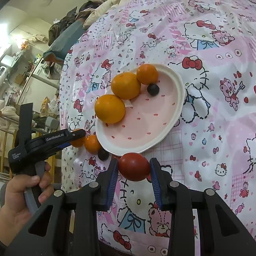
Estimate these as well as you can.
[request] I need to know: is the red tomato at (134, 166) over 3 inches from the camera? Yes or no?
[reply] yes
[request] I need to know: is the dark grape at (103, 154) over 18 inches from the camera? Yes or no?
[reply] no
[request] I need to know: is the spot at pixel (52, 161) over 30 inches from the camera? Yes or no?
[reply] yes
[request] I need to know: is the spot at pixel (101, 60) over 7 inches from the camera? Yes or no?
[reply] yes
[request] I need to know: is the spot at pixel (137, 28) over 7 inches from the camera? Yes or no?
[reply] yes
